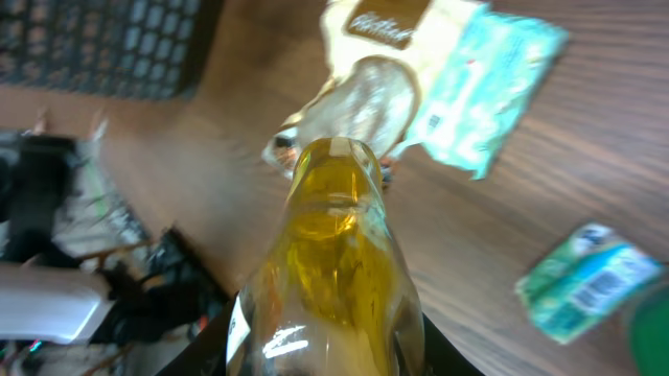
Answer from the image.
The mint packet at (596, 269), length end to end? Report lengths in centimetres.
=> 7
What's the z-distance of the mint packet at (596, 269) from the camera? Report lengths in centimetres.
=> 20
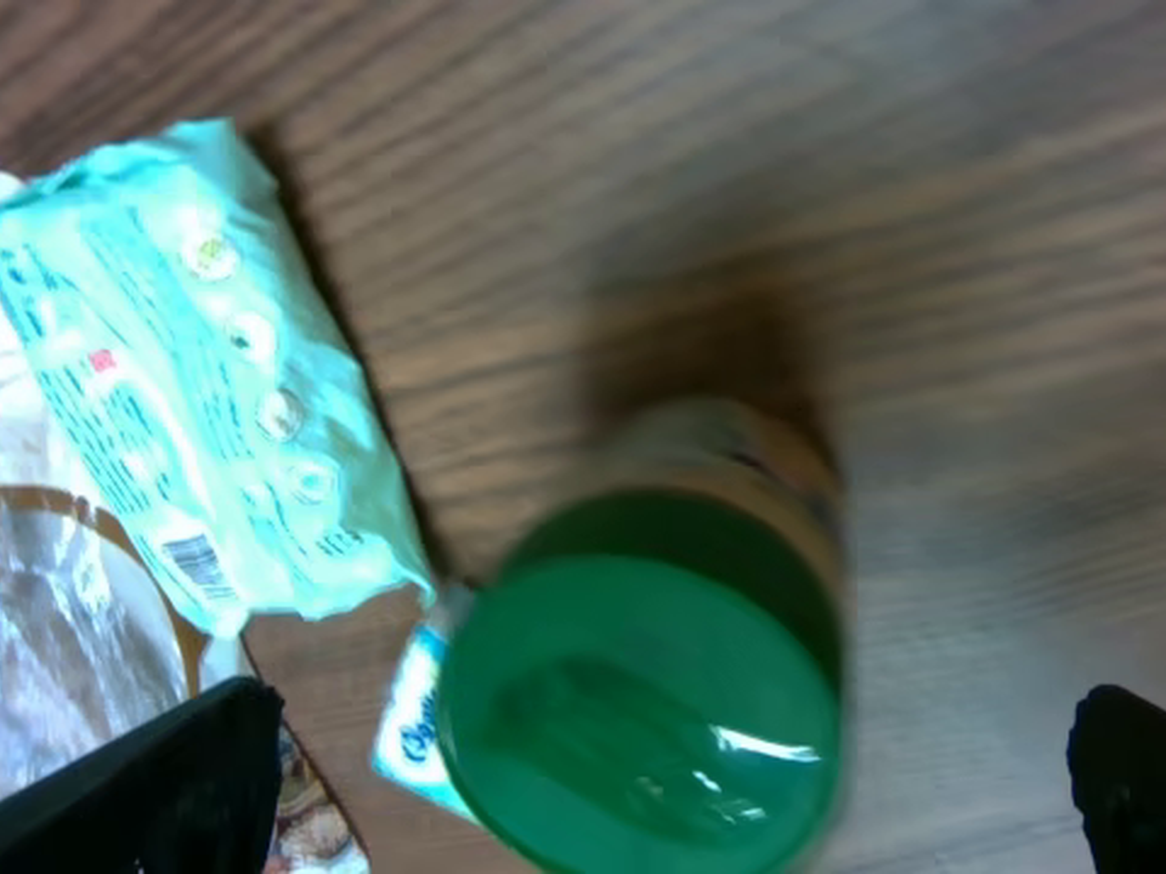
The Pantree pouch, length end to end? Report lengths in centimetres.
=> 12
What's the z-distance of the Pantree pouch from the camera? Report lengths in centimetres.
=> 18
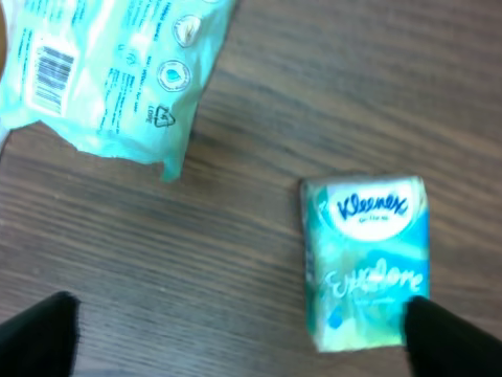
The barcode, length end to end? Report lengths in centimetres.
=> 2
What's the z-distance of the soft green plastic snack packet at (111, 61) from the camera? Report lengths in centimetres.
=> 13
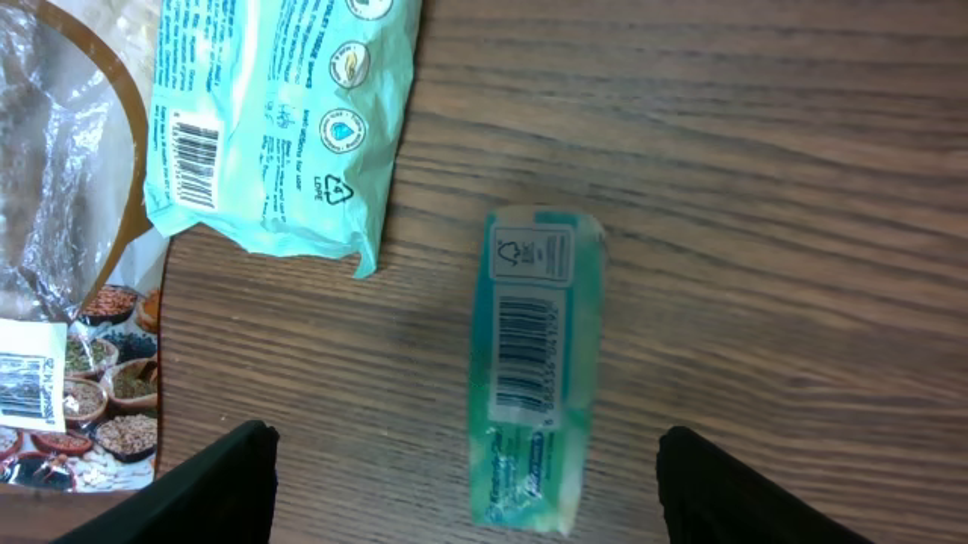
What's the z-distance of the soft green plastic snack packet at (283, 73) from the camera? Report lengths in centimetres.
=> 14
